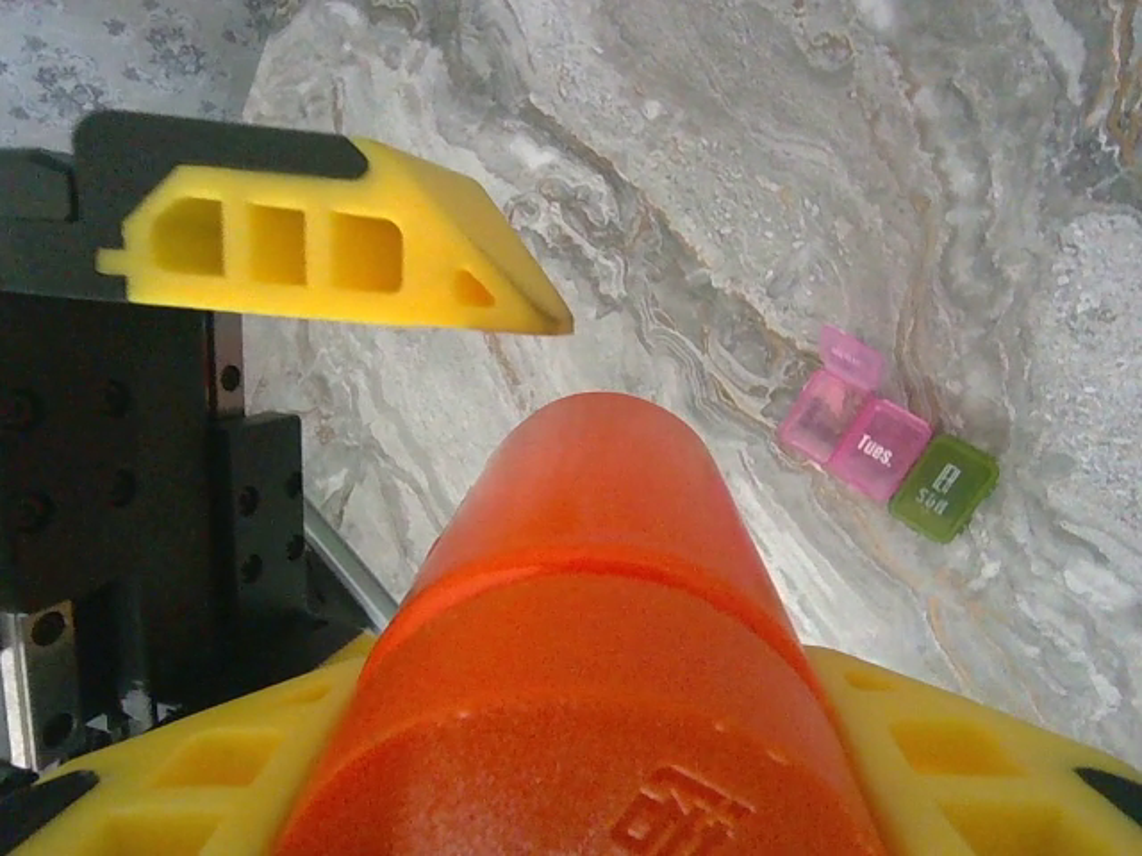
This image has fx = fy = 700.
- If paper is unrolled rightward across the image from beyond both, which of the orange bottle near (589, 682) or the pink cube near (885, 437) vanishes under it first?
= the orange bottle
- Starting a slow upward pan at the bottom of the picture, which would a viewer see before the other: the orange bottle near (589, 682) or the pink cube near (885, 437)?
= the orange bottle
- If a divider is placed between the pink cube near (885, 437) and the orange bottle near (589, 682), on which side of it in the image does the pink cube near (885, 437) end up, left or right?
= right
- With y measured upward from the image's bottom edge, is the y of the orange bottle near (589, 682) greater than the y of the pink cube near (885, 437)?
= no
